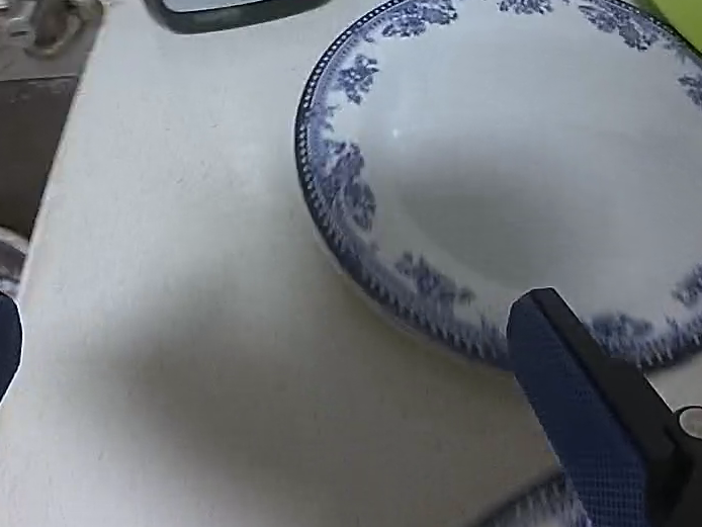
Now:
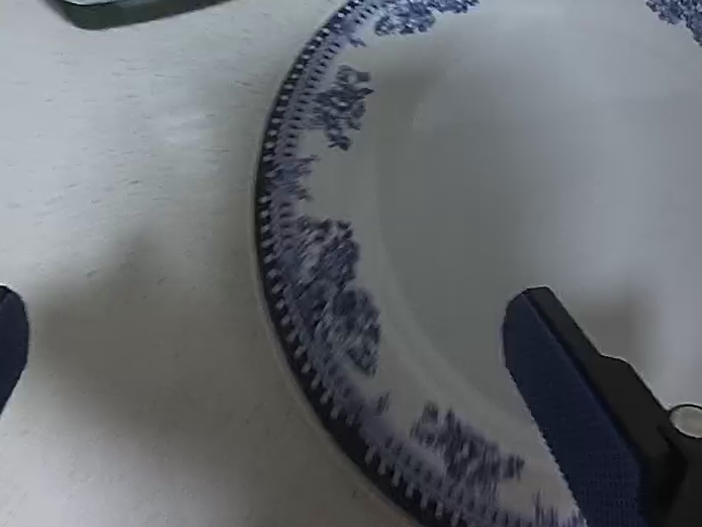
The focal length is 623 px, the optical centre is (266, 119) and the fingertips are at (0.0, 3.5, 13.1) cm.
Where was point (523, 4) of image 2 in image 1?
[492, 19]
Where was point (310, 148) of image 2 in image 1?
[333, 101]
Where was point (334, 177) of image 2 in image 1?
[352, 120]
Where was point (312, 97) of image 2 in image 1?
[335, 73]
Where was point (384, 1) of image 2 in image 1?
[391, 15]
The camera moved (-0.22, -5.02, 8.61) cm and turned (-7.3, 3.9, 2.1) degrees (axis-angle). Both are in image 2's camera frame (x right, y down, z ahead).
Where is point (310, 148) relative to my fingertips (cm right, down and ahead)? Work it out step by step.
Same point in image 1: (333, 101)
Lens distortion: small
Without the rotation = (333, 101) rotated by (7.3, -3.9, -2.1) degrees = (289, 19)
Shift in y = 19 - 148 = -129 px
Pixels from centre = 19 - 119 = -100 px
Depth = (focal length · move down - pixels from centre · move ahead) / shift = (623 · (-5.02) - (-100) · 8.61) / (-129) = (-3127.46 - (-861)) / (-129) = -2266.46 / (-129) = 17.6 cm
Right of the camera = (x - centre x) · depth / focal length = (310 - 266) · 17.6 / 623 = 1.2 cm
Down from the camera = (y - centre y) · depth / focal length = (148 - 119) · 17.6 / 623 = 0.8 cm
Offset = (right, down, depth) - fingertips = (1.2, 0.8, 17.6) - (0.0, 3.5, 13.1) = (1.2, -2.7, 4.5) cm
If I closed now, would that point be between the fingertips? no
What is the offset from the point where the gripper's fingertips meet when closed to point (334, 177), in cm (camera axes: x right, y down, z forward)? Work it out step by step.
Same point in image 1: (352, 120)
Lens distortion: small
Without the rotation = (352, 120) rotated by (7.3, -3.9, -2.1) degrees = (308, 38)
Shift in y = 38 - 177 = -139 px
Pixels from centre = 38 - 119 = -81 px
Depth = (focal length · move down - pixels from centre · move ahead) / shift = (623 · (-5.02) - (-81) · 8.61) / (-139) = (-3127.46 - (-697.41)) / (-139) = -2430.05 / (-139) = 17.5 cm
Right of the camera = (x - centre x) · depth / focal length = (334 - 266) · 17.5 / 623 = 1.9 cm
Down from the camera = (y - centre y) · depth / focal length = (177 - 119) · 17.5 / 623 = 1.6 cm
Offset = (right, down, depth) - fingertips = (1.9, 1.6, 17.5) - (0.0, 3.5, 13.1) = (1.9, -1.9, 4.4) cm
If I closed now, would that point be between the fingertips? no
